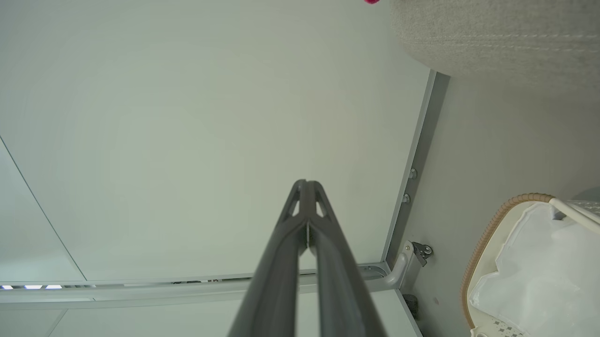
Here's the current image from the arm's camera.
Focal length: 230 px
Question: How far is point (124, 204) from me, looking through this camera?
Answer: 70 cm

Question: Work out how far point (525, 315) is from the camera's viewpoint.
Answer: 37 cm

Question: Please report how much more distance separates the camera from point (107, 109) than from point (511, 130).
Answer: 10 cm

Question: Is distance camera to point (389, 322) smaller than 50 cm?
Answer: no

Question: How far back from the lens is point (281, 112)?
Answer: 63 cm

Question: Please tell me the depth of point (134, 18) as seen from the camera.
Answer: 50 cm

